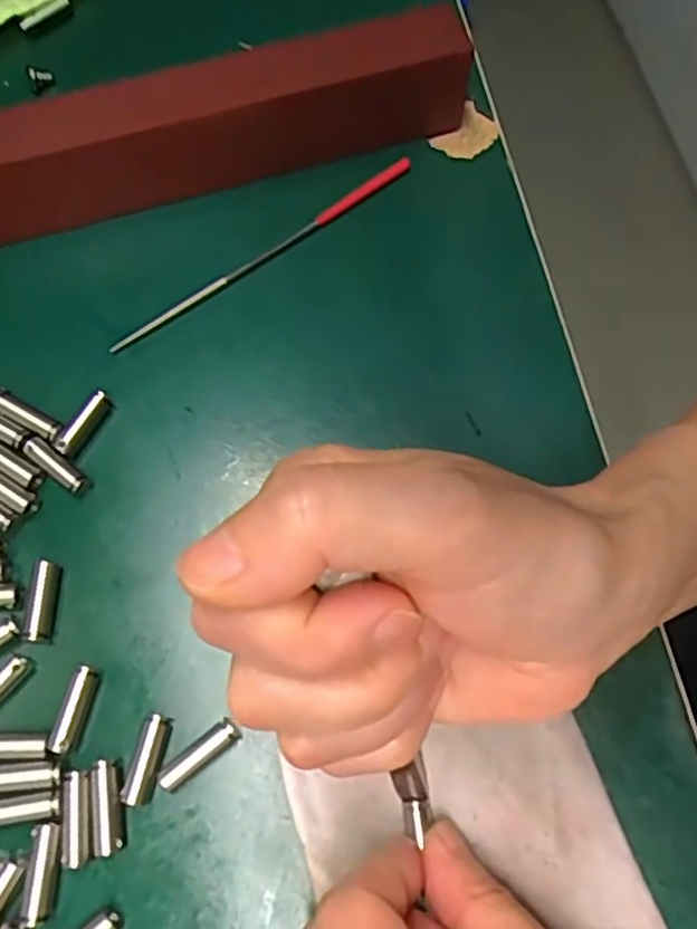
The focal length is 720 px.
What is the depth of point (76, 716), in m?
0.210
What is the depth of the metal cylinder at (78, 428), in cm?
24.5
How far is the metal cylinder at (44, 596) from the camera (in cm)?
22.5
